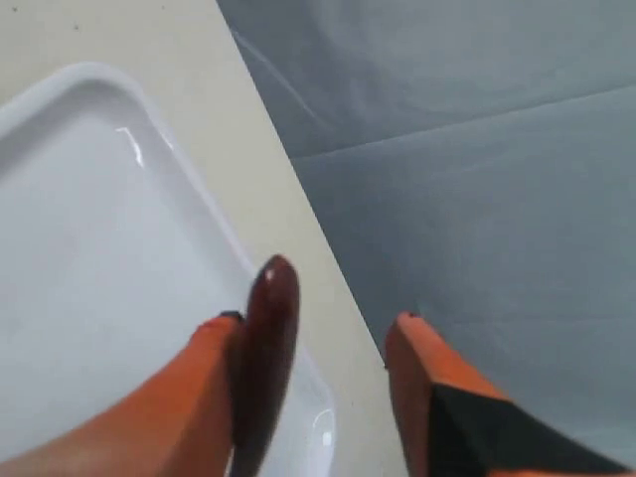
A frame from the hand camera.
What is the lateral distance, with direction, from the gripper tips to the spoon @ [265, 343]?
Left 0.013 m.
